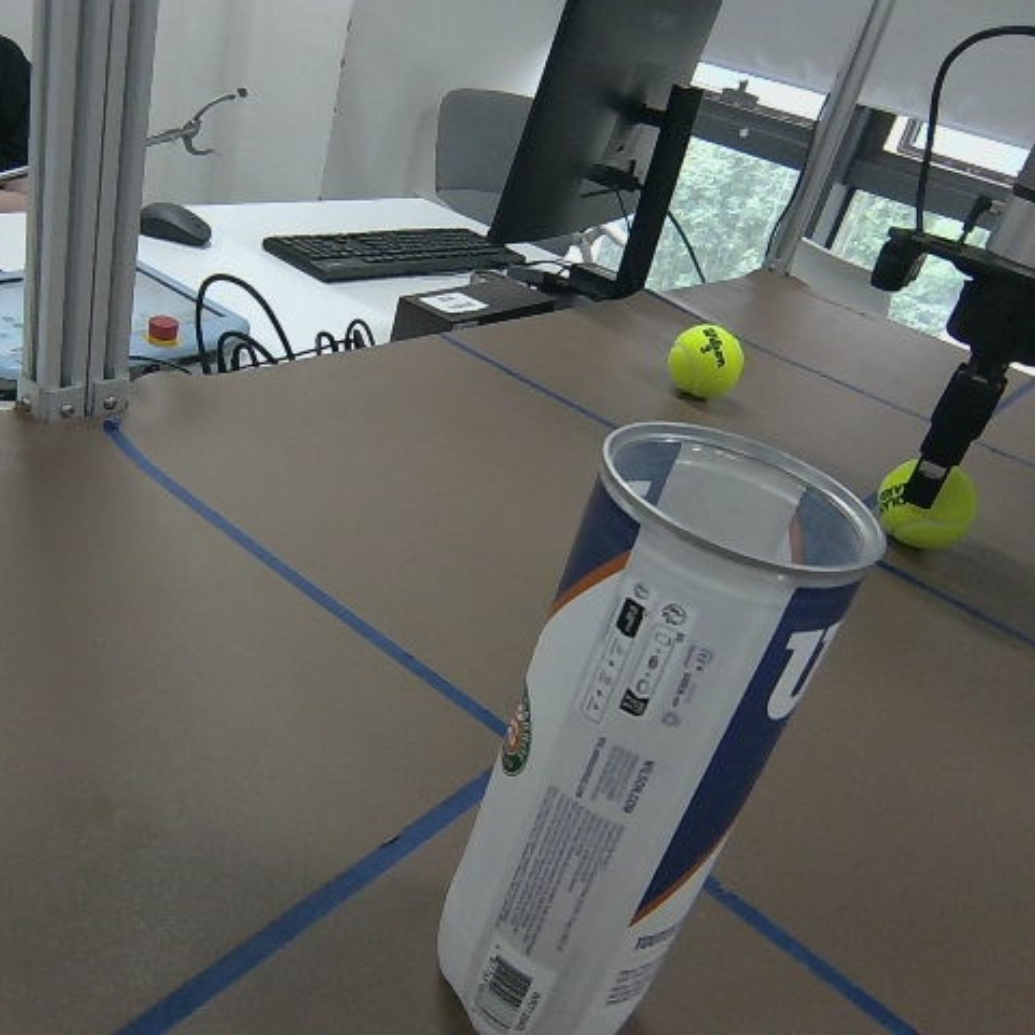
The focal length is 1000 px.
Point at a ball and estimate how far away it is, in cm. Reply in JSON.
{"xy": [708, 354], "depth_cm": 93.0}
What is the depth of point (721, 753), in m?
0.265
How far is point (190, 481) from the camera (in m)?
0.630
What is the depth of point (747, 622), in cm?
24.5
